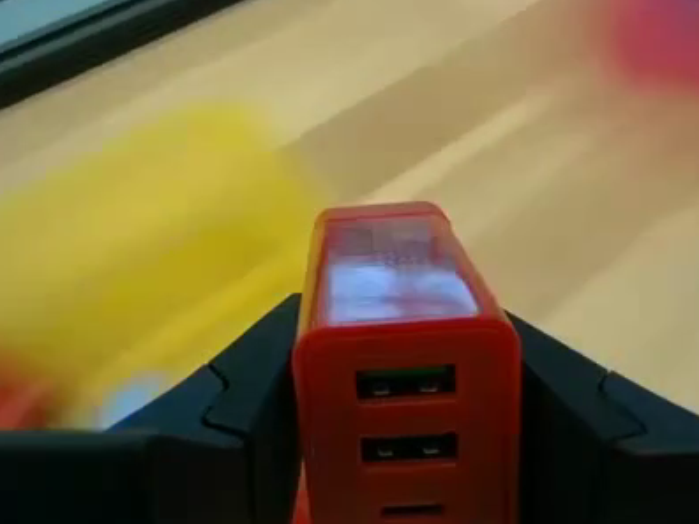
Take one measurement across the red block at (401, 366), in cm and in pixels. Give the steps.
Physical span ≈ 2.7 cm
Opposite edges: (293, 366), (521, 368)
Apparent span = √((521 − 293)² + (368 − 366)²) = 228 px
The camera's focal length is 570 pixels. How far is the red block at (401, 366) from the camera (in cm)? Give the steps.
Distance from the camera = focal length × physical span / apparent span = 570 × 2.7 / 228 = 6.8 cm
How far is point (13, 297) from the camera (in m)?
0.233
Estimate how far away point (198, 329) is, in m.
0.234
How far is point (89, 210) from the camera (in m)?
0.255
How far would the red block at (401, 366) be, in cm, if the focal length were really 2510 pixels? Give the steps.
Distance from the camera = focal length × physical span / apparent span = 2510 × 2.7 / 228 = 29.7 cm
